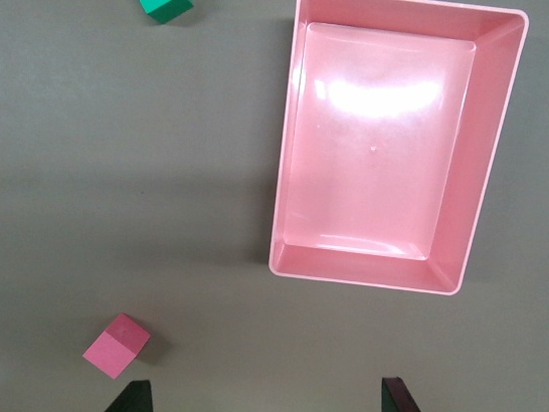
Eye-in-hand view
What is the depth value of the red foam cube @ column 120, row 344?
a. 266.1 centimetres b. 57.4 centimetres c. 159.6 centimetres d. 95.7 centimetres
b. 57.4 centimetres

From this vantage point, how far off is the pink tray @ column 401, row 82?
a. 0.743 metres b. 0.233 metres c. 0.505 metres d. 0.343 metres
c. 0.505 metres

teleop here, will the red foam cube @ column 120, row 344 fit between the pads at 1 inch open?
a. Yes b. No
b. No

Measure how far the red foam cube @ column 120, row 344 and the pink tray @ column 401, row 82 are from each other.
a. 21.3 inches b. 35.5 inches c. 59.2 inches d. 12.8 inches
a. 21.3 inches

